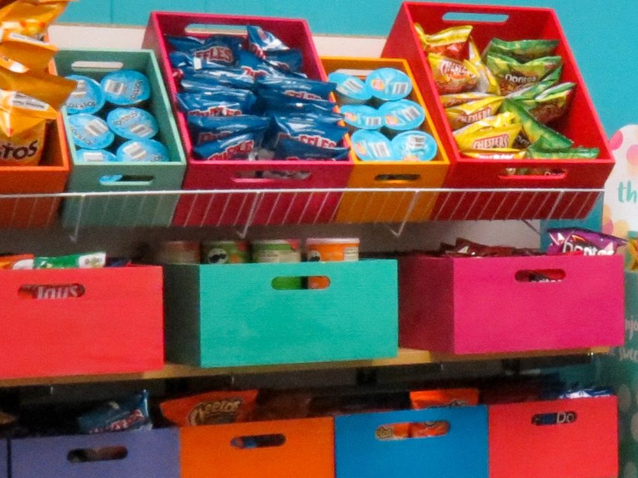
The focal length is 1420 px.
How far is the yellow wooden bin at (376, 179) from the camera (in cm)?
282.8
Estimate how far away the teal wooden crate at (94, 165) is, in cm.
264.8
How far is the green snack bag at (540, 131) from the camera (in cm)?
297.5
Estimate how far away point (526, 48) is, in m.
3.115
